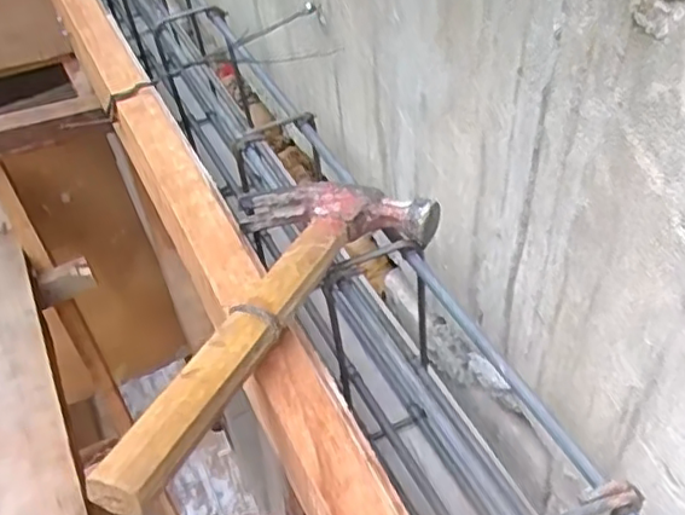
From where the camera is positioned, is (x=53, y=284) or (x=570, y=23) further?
(x=53, y=284)

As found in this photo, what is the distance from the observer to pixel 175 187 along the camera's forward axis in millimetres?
498

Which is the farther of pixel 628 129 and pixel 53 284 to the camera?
pixel 53 284

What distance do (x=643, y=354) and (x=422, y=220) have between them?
152 millimetres

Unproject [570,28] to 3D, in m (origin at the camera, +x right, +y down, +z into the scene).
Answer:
(0.109, -0.109, 0.341)

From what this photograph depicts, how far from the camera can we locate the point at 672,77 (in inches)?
11.96

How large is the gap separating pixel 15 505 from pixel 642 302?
877 millimetres

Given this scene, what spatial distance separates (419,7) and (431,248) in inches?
7.63

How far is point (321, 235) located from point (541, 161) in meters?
0.138

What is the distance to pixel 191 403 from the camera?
328 millimetres

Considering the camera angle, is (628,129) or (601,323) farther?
(601,323)

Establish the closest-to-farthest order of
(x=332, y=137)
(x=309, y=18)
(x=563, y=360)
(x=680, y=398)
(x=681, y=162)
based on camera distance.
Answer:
(x=681, y=162)
(x=680, y=398)
(x=563, y=360)
(x=309, y=18)
(x=332, y=137)

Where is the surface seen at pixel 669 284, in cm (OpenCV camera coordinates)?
(16.3, 1.3, 36.0)

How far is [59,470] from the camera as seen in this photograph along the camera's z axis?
0.961 m

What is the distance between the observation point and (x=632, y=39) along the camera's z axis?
31.3 centimetres

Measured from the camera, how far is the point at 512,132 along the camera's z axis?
42.2cm

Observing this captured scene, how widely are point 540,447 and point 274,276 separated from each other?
1.018ft

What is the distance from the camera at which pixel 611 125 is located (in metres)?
0.346

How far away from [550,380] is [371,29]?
0.279 meters

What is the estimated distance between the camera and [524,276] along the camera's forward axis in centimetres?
47.7

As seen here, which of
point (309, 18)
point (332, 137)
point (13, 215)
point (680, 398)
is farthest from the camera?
point (13, 215)

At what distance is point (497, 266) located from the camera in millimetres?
513

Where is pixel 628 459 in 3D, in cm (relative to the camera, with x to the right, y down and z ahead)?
(18.2, 12.9, 46.2)
